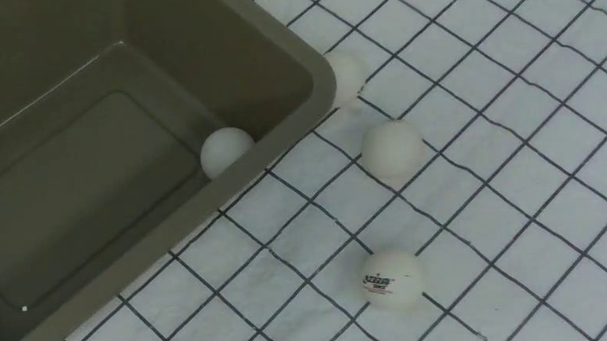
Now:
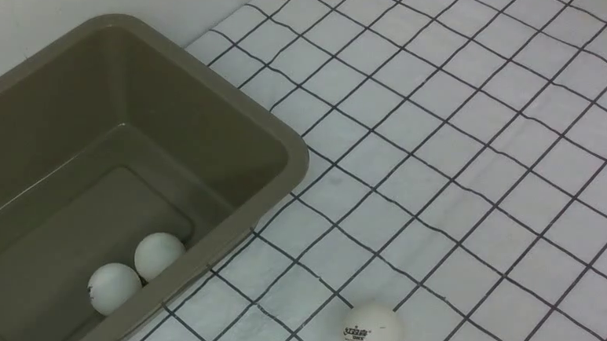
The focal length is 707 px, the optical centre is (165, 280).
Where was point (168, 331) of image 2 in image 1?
[172, 277]
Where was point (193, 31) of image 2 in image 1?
out of view
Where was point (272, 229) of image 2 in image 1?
[285, 165]
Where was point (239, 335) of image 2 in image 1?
[249, 281]
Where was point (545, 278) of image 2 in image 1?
[575, 222]
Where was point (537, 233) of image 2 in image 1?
[568, 173]
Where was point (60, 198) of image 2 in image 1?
[50, 126]
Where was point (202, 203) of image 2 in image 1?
[207, 134]
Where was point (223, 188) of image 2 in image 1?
[230, 118]
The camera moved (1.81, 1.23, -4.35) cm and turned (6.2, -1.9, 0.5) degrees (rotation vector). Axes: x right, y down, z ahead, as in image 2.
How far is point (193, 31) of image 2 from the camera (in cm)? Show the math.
In image 1: out of view, so can't triangulate
Estimated depth ≈ 67.4 cm
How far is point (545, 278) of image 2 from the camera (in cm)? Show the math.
In image 1: (575, 222)
Lens distortion: small
Corrected for the turn = (575, 222) rotated by (-6.2, 1.9, -0.5) degrees = (605, 295)
Parallax in x = 605 - 545 = 60 px
Pixels from centre = 605 - 165 = 440 px
Depth = (focal length × move right - pixels from centre × move ahead) / parallax = (707 × 1.81 - 440 × (-4.35)) / 60 = (1279.67 - (-1914)) / 60 = 3193.67 / 60 = 53.2 cm
